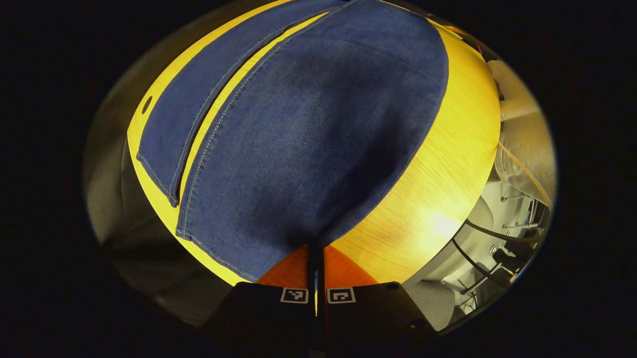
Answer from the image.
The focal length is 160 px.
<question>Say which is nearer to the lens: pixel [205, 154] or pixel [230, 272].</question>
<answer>pixel [205, 154]</answer>
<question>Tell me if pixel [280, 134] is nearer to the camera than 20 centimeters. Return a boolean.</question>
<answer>True</answer>
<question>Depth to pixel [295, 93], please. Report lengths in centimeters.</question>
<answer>11.2</answer>
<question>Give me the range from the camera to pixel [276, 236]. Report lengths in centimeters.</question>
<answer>13.3</answer>
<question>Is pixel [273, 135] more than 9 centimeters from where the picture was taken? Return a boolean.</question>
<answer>True</answer>
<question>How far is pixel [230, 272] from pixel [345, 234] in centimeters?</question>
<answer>16.4</answer>
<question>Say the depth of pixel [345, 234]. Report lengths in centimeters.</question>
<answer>12.6</answer>
